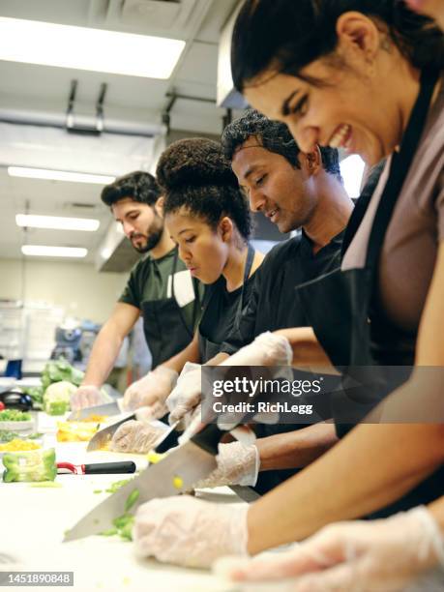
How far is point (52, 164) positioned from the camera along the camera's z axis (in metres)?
4.68

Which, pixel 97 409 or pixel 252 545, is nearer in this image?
pixel 252 545

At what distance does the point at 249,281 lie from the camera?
1.76m

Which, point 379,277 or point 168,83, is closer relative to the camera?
point 379,277

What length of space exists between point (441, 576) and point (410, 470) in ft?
0.37

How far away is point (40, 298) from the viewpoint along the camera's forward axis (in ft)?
38.1

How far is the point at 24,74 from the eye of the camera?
3996mm

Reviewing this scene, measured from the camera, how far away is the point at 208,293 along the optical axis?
2004 mm

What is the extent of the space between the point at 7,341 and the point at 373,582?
7.43 m

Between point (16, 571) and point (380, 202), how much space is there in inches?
28.9

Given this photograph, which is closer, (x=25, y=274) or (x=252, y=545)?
(x=252, y=545)

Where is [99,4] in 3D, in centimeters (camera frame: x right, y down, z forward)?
(-63, -150, 302)

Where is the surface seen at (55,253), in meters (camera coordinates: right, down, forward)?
(-3.01, -0.76, 10.59)

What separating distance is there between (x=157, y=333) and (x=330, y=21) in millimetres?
2120

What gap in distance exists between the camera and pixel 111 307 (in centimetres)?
1205

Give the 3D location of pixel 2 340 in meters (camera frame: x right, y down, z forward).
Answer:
(-2.76, 0.55, 7.36)

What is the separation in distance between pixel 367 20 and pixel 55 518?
973 millimetres

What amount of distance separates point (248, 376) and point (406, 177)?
1.34ft

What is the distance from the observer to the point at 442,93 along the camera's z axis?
2.56 feet

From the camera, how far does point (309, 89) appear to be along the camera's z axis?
804 millimetres

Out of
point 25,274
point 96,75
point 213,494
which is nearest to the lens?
point 213,494

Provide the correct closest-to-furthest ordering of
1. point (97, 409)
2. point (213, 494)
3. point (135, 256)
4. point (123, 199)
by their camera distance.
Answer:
point (213, 494), point (97, 409), point (123, 199), point (135, 256)

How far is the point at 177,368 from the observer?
78.2 inches
